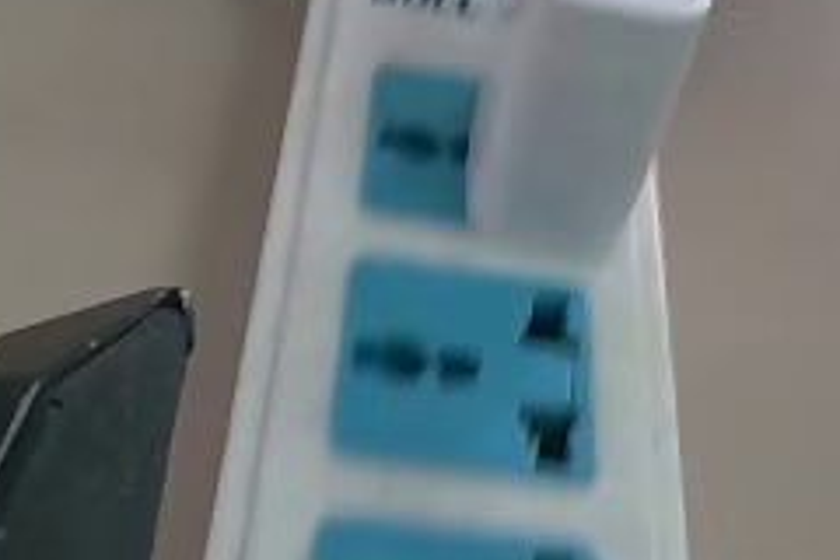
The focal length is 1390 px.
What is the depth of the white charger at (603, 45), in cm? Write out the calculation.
Real span ≈ 2.4 cm
Opposite edges: (506, 21), (686, 67)
Apparent span = √((686 − 506)² + (67 − 21)²) = 186 px
Distance from the camera = focal length × real span / apparent span = 1390 × 2.4 / 186 = 17.9 cm
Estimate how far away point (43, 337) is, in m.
0.091
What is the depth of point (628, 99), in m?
0.180
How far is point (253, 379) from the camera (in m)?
0.178
